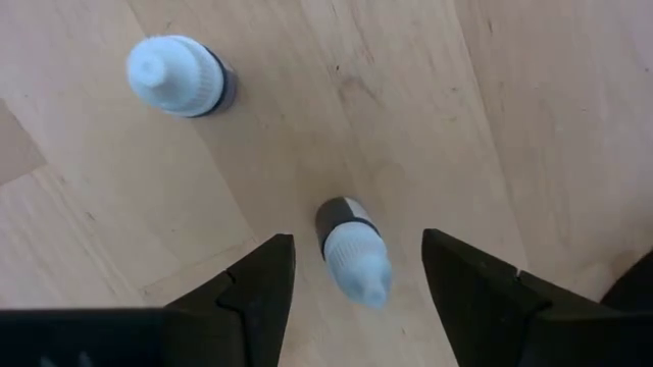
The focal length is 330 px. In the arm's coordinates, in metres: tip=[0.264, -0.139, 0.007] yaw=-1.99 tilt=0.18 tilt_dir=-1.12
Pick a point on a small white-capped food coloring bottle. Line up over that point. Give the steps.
Small white-capped food coloring bottle: at (352, 248)
Where the gripper would land: (360, 241)
Error right in the image ≈ -0.007 m
Error up in the image ≈ 0.008 m, ignoring height (the point only appears below the landing spot because of the viewpoint)
Image right, in the arm's axes = (cos(yaw), sin(yaw)) = (cos(-1.99), sin(-1.99)) = (-0.407, -0.913)
Image up, in the arm's axes = (-sin(yaw), cos(yaw)) = (0.913, -0.407)
Move = error right · image right + error up · image up = -0.007 · (-0.407, -0.913) + 0.008 · (0.913, -0.407) = (0.010, 0.003) m
Goal = tip + move = (0.264, -0.139) + (0.010, 0.003) = (0.274, -0.136) m
Length of the move = √(0.010² + 0.003²) = 0.010 m
Lined up before the move (within 0.02 m)? 0.010 < 0.02, so yes
